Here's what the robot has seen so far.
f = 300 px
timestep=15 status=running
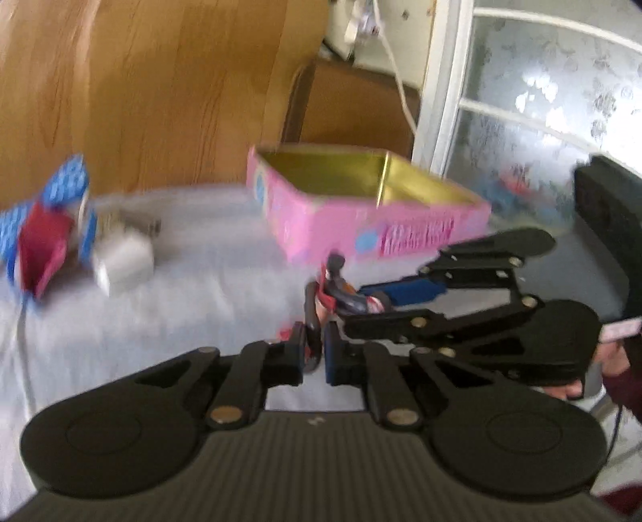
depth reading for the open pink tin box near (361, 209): 0.28 m
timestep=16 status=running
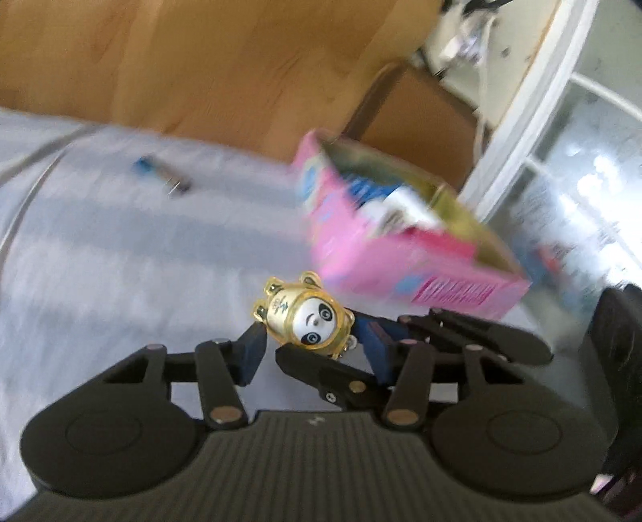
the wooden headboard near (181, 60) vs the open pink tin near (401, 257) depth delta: 0.07 m
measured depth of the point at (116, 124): 0.35 m
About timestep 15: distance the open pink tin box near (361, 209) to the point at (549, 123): 0.52 m
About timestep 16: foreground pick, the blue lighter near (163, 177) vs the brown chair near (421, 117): The blue lighter
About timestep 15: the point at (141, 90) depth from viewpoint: 0.35 m
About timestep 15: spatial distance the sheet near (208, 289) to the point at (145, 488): 0.22 m
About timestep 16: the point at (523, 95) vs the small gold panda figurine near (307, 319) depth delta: 0.36 m
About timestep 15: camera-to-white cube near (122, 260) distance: 0.22 m
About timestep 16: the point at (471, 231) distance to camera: 0.46 m
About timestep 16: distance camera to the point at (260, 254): 0.26 m
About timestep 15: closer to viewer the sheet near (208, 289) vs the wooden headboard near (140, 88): The sheet
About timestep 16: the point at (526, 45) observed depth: 0.43 m
